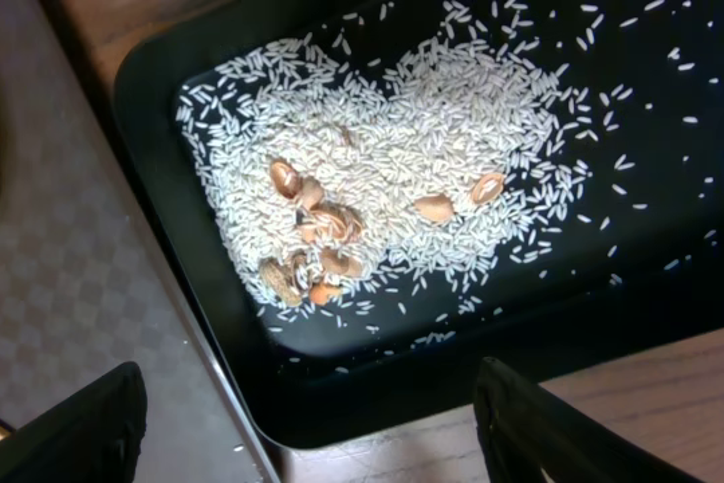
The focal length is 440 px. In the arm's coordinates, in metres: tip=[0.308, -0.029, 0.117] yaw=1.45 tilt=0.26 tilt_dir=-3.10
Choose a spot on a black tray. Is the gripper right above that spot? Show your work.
Black tray: pixel (575, 322)
Spot straight below the gripper: (313, 267)
Offset right in the picture: about 0.128 m
Offset up in the picture: about -0.024 m
Picture right, in the arm's axes = (cos(yaw), sin(yaw)) = (cos(1.45), sin(1.45)) = (0.121, 0.993)
Picture up, in the arm's axes = (-sin(yaw), cos(yaw)) = (-0.993, 0.121)
Move = offset right * picture right + offset up * picture up = 0.128 * (0.121, 0.993) + (-0.024) * (-0.993, 0.121) = (0.039, 0.124) m
Goal = tip + move = (0.308, -0.029) + (0.039, 0.124) = (0.347, 0.095) m
Distance to move = sqrt(0.039^2 + 0.124^2) = 0.130 m
Lined up (within 0.02 m)? 0.130 >= 0.02, so no
